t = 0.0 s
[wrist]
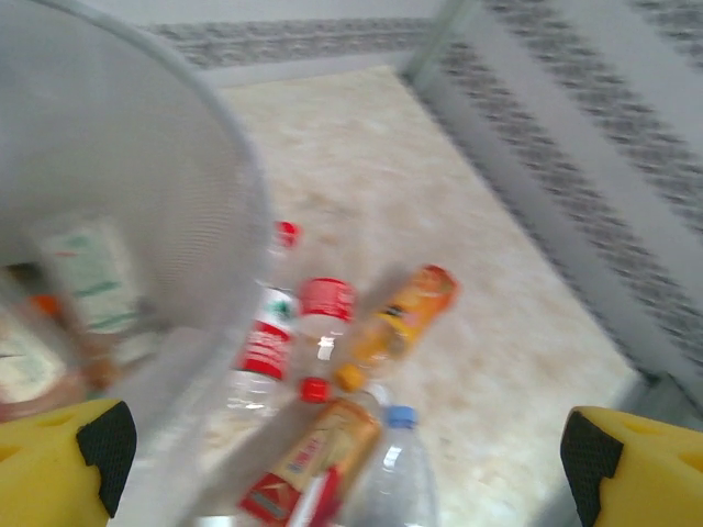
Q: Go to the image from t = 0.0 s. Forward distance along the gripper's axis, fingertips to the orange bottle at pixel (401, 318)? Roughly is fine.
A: approx. 0.34 metres
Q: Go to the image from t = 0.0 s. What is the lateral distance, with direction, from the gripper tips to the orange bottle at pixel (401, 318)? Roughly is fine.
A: 0.06 metres right
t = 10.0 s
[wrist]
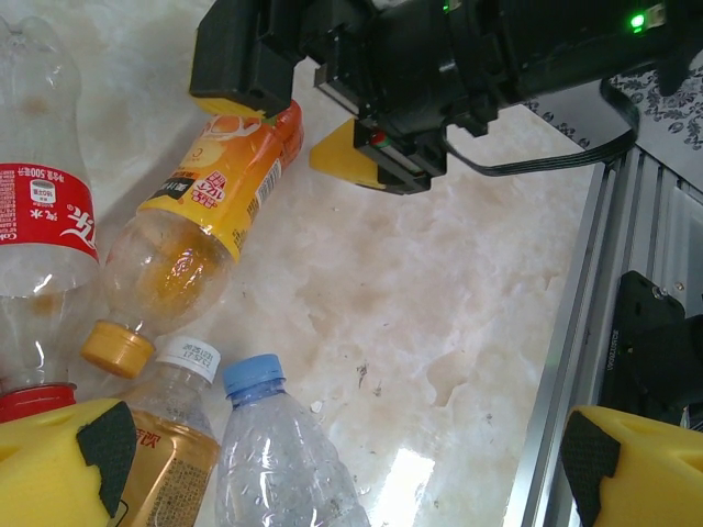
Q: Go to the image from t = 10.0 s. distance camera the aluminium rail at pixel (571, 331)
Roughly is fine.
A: approx. 0.37 metres
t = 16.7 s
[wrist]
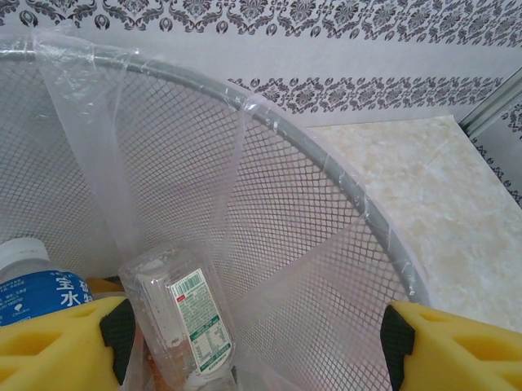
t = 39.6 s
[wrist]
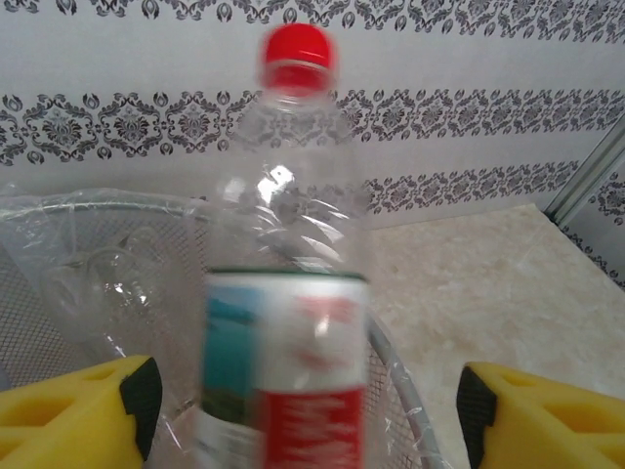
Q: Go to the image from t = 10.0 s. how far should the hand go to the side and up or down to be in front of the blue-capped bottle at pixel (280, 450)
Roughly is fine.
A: 0.03 metres left, 0.11 metres down
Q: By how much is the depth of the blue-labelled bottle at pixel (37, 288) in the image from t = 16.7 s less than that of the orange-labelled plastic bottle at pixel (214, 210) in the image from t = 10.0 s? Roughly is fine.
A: 0.06 metres
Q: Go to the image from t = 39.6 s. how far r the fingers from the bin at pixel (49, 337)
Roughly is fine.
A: approx. 0.21 metres
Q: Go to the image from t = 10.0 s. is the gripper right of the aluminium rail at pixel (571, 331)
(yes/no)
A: no
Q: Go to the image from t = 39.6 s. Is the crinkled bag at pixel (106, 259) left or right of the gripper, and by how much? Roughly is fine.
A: 0.12 metres left
